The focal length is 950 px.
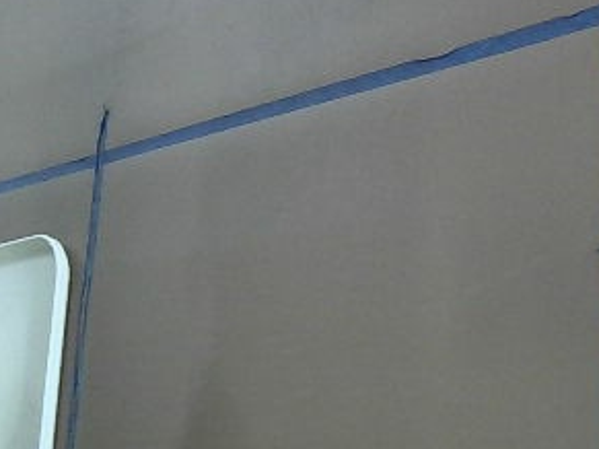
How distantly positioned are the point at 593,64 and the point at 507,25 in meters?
0.056

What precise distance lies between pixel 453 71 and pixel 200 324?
0.220 meters

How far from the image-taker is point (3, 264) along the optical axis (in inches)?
29.92

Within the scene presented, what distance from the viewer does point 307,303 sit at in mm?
521

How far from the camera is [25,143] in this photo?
77.8 centimetres

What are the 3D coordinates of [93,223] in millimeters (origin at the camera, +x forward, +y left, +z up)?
(685, 145, 1)

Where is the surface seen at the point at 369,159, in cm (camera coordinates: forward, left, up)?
(50.9, -3.8, 3.5)

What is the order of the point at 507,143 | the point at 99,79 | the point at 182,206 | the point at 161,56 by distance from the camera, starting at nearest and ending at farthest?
1. the point at 507,143
2. the point at 182,206
3. the point at 161,56
4. the point at 99,79

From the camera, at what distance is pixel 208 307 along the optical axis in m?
0.579

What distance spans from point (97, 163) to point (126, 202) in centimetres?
5.3

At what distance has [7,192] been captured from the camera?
2.571 ft

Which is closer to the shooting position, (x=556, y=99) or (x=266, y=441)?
(x=556, y=99)

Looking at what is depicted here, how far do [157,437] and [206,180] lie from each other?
6.37 inches

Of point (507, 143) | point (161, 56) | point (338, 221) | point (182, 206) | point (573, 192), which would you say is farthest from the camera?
point (161, 56)

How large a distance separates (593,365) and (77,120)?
464 millimetres

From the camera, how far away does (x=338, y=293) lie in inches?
19.91

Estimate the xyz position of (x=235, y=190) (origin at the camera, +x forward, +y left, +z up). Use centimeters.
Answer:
(58.2, 3.9, 2.1)

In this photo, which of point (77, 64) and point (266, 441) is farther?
point (77, 64)

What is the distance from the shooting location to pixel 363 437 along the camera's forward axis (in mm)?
475

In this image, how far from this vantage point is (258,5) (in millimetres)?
602

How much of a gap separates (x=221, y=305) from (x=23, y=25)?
1.241 ft

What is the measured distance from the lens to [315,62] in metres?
0.555

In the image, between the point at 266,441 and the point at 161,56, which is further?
the point at 161,56
